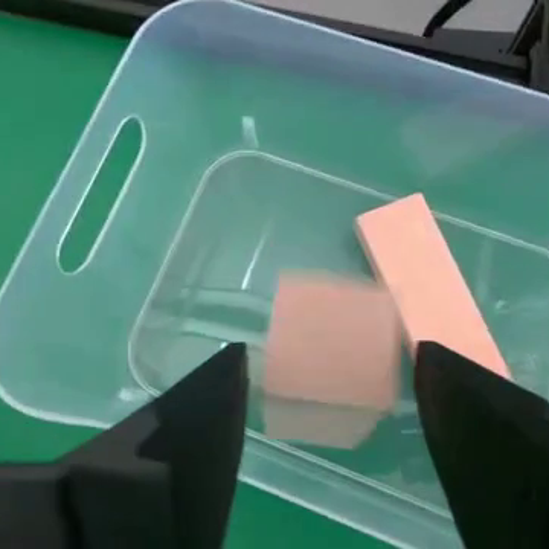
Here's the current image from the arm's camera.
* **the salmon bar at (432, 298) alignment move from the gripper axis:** 4.9 cm to the right / 2.1 cm down.
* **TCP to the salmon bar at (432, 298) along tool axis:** 8.4 cm.
